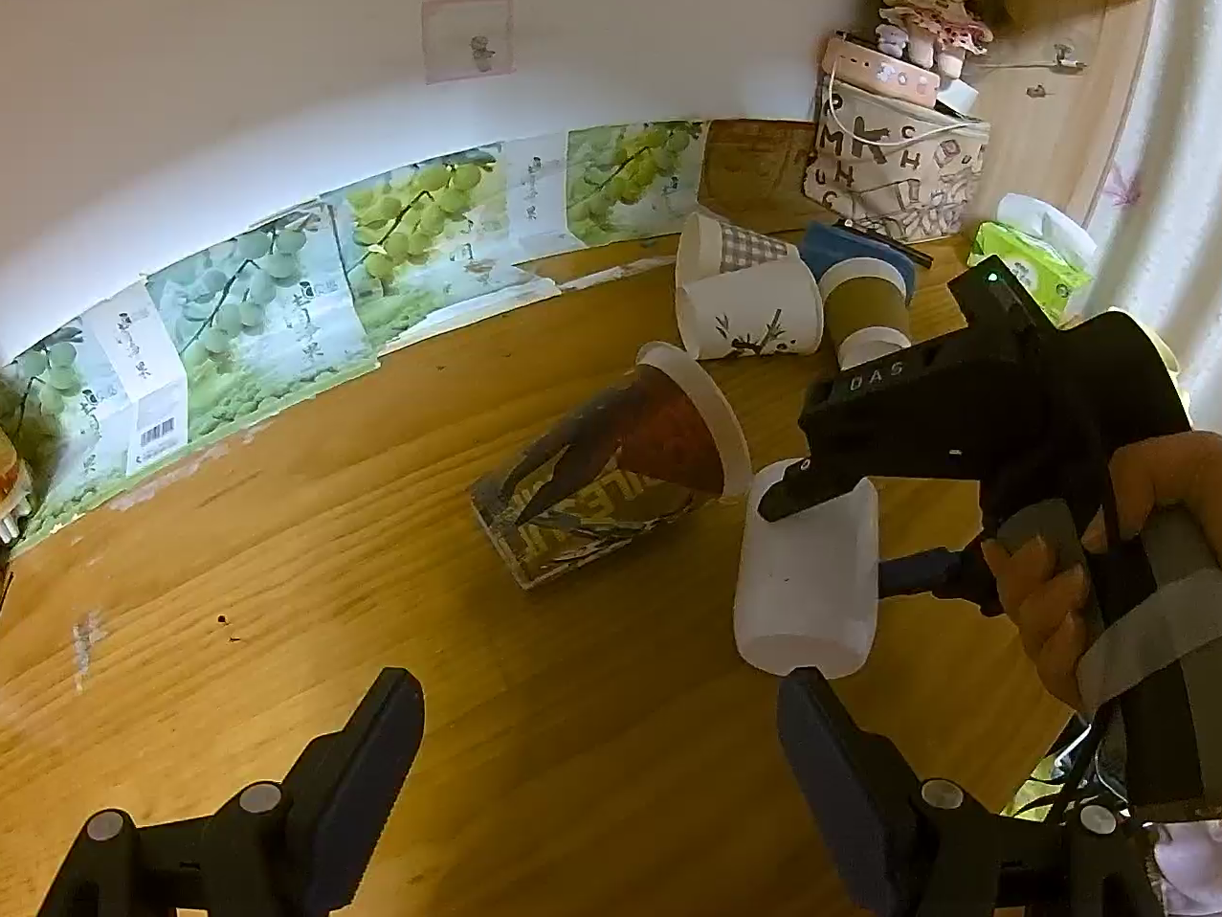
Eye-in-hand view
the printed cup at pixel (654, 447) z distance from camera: 9.6in
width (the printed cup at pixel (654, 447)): 2.4in
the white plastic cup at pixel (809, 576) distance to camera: 8.9in
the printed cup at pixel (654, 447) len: 4.5in
